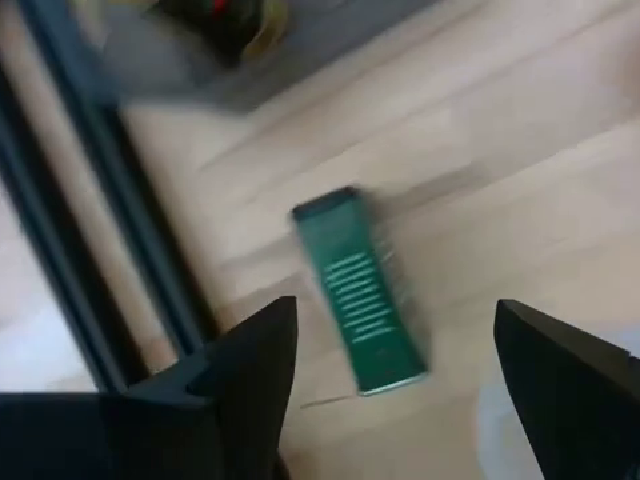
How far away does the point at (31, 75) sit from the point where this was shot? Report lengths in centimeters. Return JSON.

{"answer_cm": 25.8}

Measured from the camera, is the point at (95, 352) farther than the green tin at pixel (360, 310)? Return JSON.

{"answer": true}

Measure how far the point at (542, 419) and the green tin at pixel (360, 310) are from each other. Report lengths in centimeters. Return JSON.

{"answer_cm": 9.5}

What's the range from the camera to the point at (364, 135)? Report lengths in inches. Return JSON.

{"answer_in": 8.8}

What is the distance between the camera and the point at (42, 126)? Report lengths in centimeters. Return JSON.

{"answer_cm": 26.0}

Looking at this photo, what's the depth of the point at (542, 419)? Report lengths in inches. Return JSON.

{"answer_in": 3.2}

